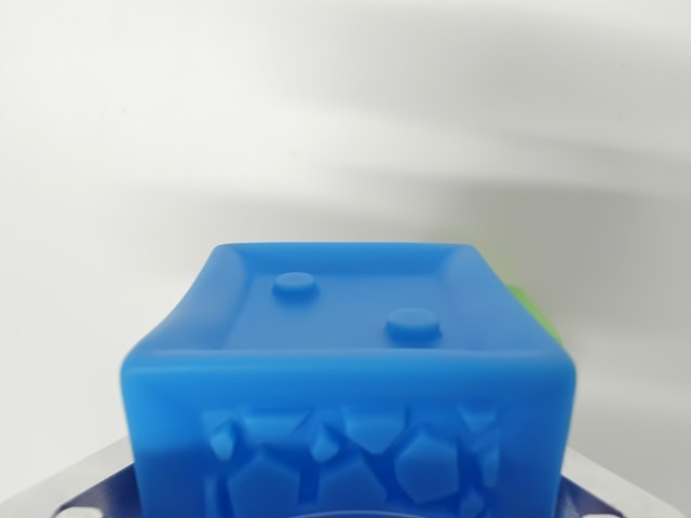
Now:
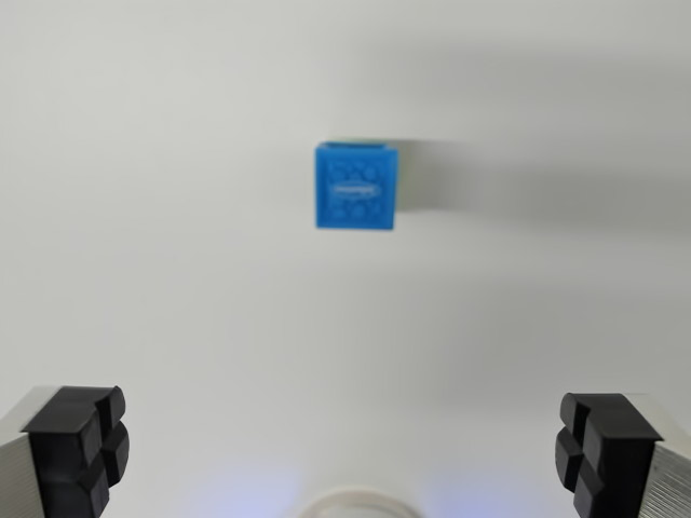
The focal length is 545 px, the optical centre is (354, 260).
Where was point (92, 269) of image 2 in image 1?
out of view
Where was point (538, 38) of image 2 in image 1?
out of view
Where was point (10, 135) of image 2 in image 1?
out of view
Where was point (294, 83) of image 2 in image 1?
[360, 169]
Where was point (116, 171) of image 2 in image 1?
[8, 294]
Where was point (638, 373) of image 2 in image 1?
out of view
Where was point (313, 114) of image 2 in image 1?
[389, 227]
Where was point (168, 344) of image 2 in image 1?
out of view
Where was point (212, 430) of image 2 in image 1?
out of view
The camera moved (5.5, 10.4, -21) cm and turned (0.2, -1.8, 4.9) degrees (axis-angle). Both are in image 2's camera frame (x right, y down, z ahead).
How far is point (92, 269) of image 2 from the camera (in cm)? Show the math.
Same point in image 1: out of view, so can't triangulate
Estimated depth ≈ 48.5 cm
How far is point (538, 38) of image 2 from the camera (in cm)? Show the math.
Same point in image 1: out of view, so can't triangulate
Estimated depth ≈ 42.8 cm
